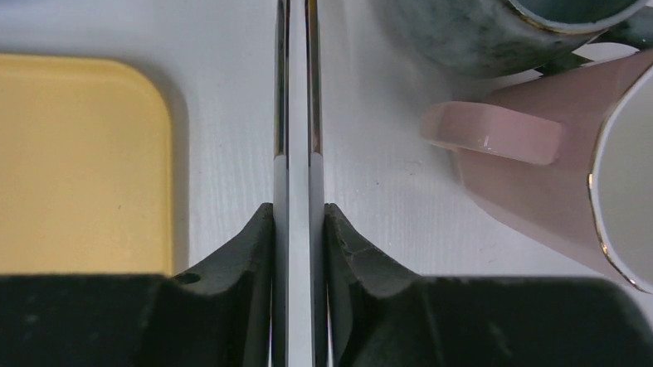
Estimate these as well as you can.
Input: Quick one: is the grey mug at (x=497, y=22) leftward of the tool tip? Return a boolean.
Output: false
Input: Camera-to-pink cup at (x=553, y=143) range? (in cm)
Output: 11.5 cm
Input: Does reaching the pink cup at (x=553, y=143) mean moving the hand left or right?
Output: right
